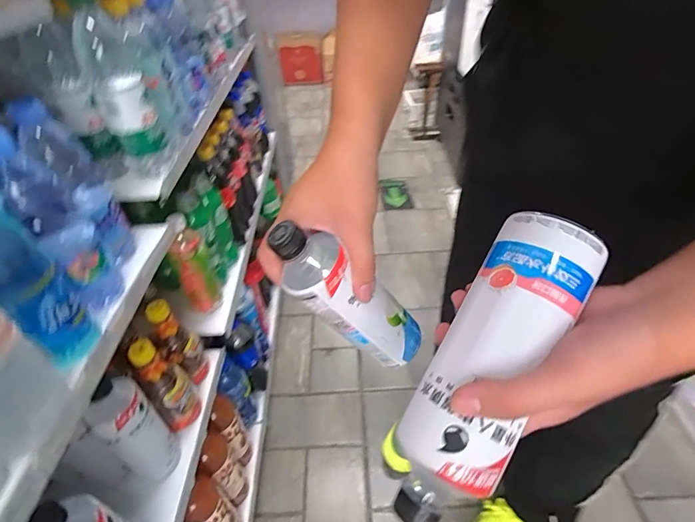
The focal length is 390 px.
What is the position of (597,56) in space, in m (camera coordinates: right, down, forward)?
(0.215, -0.176, 0.333)

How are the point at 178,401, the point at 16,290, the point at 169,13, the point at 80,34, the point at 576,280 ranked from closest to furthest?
the point at 576,280, the point at 16,290, the point at 80,34, the point at 178,401, the point at 169,13

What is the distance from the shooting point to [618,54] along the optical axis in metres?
0.324

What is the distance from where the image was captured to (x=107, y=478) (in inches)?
21.85

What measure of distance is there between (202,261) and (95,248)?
0.292 metres

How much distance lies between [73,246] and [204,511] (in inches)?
19.85

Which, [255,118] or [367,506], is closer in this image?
[367,506]

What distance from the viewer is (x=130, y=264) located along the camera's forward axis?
509 mm

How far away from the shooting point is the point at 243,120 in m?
1.072

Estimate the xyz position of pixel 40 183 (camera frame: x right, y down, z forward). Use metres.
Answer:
(-0.314, -0.080, 0.398)

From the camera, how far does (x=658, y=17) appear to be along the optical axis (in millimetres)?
286

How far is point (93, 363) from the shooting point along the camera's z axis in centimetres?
38.4

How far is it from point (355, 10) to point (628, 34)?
221mm

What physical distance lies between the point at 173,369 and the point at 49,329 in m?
0.268

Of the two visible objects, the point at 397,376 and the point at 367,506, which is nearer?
the point at 367,506

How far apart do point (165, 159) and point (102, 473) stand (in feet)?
1.509

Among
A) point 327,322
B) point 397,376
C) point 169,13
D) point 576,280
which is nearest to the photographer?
point 576,280

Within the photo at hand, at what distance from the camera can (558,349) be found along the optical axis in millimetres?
230

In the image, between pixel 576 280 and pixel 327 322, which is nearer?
pixel 576 280

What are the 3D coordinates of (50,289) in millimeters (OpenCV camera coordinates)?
(-266, 26, 347)

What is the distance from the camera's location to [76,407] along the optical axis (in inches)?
14.05

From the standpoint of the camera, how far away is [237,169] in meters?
0.907

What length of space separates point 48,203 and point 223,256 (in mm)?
435
